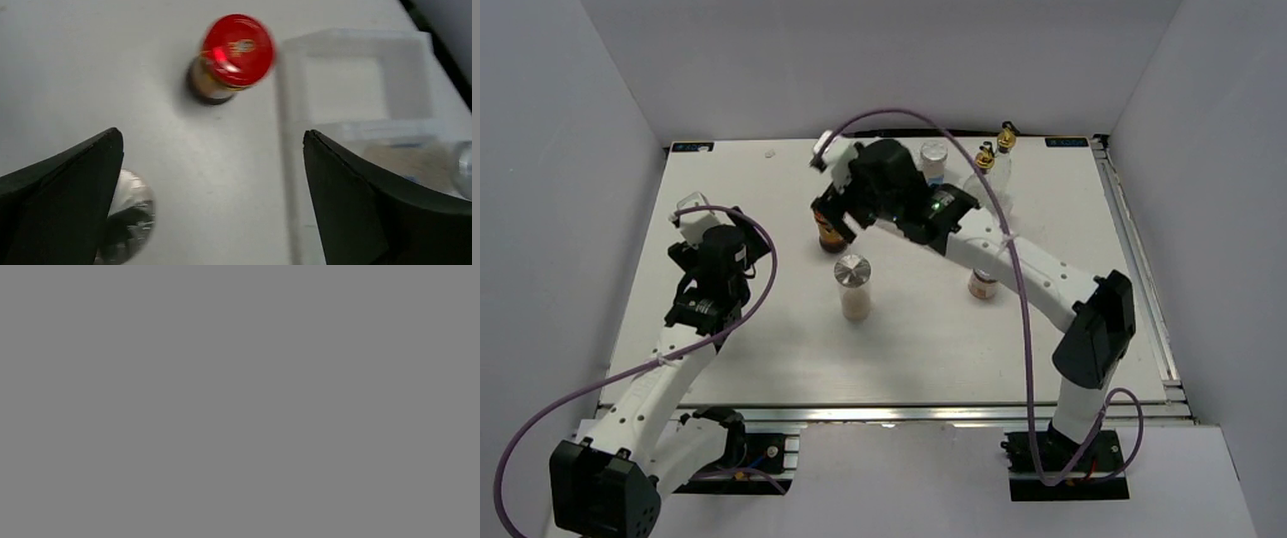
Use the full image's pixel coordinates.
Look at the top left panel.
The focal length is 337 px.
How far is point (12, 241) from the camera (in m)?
0.07
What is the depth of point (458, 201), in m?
0.07
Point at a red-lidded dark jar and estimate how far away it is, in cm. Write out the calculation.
Position in the image: (231, 59)
Edge pixels: (200, 45), (261, 78)
Size in the image = √((261 - 200)² + (78 - 45)²) = 69 px
Actual size ≈ 6.1 cm
Distance = focal length · actual size / size in the image = 337 · 6.1 / 69 = 29.8 cm
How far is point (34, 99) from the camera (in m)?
0.37
